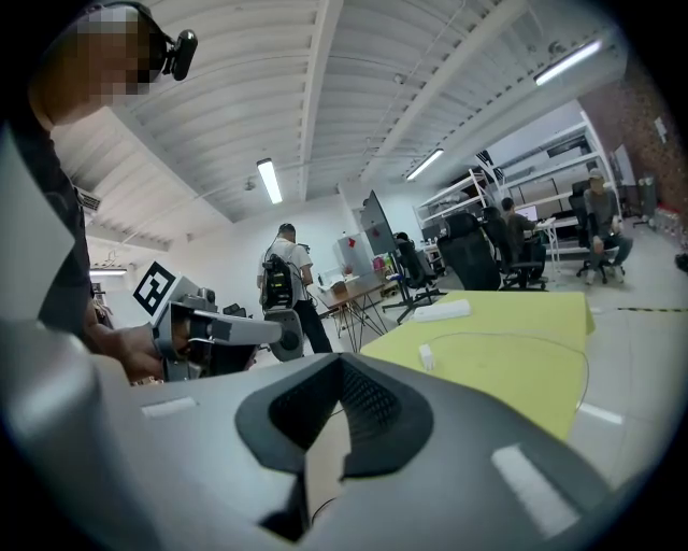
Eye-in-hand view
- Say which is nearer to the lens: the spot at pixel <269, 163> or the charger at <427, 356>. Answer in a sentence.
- Checking the spot at pixel <269, 163> against the charger at <427, 356>, the one with less depth is the charger at <427, 356>.
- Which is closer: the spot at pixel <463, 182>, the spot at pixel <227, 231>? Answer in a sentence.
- Between the spot at pixel <463, 182> and the spot at pixel <227, 231>, the one more in the foreground is the spot at pixel <463, 182>.
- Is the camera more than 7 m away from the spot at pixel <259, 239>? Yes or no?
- no
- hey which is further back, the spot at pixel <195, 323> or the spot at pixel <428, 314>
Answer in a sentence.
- In terms of distance to the camera, between the spot at pixel <195, 323> and the spot at pixel <428, 314> the larger belongs to the spot at pixel <428, 314>.
